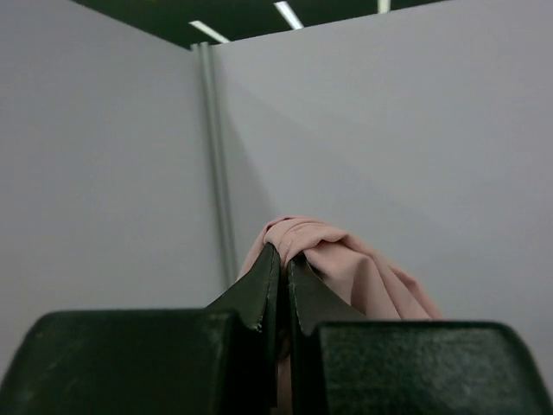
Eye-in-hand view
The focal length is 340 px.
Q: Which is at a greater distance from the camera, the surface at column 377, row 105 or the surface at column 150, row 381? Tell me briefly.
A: The surface at column 377, row 105 is farther.
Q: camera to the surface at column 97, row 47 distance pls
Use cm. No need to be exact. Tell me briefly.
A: 42 cm from the camera.
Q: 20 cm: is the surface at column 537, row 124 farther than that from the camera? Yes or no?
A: yes
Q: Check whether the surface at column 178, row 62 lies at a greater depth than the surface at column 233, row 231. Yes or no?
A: no
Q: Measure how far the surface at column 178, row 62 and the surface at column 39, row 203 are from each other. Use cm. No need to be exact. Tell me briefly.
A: They're about 34 cm apart.
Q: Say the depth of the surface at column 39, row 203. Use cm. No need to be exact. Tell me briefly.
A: Close to 35 cm.
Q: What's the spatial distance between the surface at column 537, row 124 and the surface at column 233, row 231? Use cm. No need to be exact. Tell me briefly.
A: approx 58 cm
